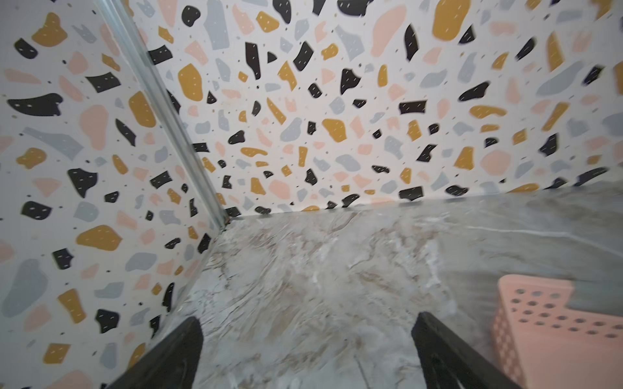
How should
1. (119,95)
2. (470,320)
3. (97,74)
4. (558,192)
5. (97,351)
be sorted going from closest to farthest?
(470,320), (97,351), (97,74), (119,95), (558,192)

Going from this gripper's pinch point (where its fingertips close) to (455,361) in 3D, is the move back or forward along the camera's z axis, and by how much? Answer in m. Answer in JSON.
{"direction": "back", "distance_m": 0.026}

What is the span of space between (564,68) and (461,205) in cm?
26.5

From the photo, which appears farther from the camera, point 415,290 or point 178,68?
point 178,68

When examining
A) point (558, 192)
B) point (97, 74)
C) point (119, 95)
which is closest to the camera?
point (97, 74)

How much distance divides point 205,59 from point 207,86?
1.79 inches

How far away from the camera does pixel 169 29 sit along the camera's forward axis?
0.41 metres

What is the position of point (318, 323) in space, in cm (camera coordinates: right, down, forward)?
(1.6, 17.4, 33.2)

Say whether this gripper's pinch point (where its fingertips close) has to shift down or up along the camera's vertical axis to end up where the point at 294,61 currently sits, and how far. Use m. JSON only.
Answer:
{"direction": "up", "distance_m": 0.299}

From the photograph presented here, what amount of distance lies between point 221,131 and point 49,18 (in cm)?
27.4

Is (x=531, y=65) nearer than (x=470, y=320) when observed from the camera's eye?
No

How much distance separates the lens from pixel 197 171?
1.784ft

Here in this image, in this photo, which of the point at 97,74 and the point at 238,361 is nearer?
the point at 238,361

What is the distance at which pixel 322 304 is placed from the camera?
353 mm

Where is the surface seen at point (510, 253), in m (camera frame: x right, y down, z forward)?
(0.331, 0.081, 0.357)

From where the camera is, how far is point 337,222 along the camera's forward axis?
0.50m

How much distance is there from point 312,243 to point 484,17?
18.48 inches

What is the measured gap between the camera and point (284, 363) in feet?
0.98

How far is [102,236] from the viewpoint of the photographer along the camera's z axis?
1.165 feet

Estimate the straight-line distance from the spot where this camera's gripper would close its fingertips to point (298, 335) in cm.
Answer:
26.8

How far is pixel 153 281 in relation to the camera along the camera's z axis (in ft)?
1.42

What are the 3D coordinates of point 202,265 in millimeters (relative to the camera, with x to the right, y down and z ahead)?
(-233, 134, 481)

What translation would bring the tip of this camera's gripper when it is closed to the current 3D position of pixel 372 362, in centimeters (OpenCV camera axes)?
(8.3, 14.4, 18.6)

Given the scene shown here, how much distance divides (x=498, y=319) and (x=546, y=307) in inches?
1.92

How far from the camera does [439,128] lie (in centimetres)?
45.0

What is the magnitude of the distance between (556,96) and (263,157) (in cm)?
57.9

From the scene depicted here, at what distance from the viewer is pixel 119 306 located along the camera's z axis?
36.9 cm
